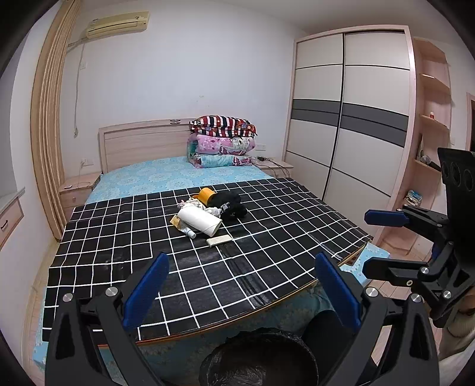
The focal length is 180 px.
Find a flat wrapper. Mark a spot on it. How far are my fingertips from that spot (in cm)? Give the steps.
Where the fingertips would meet: at (242, 250), depth ≈ 13.1 cm
Flat wrapper: at (219, 240), depth ≈ 41.5 cm
Forward = object depth - fingertip depth = 41.5 - 13.1 = 28.4 cm
Right of the fingertips ≈ -5.3 cm
Down from the fingertips ≈ 5.1 cm
Distance = √(forward² + right² + down²) = √(28.4² + (-5.3)² + 5.1²) = 29.3 cm
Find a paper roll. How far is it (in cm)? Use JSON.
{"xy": [202, 219], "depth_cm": 42.3}
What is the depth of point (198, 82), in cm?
171.3
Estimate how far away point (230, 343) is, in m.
0.297
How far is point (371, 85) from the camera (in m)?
1.203
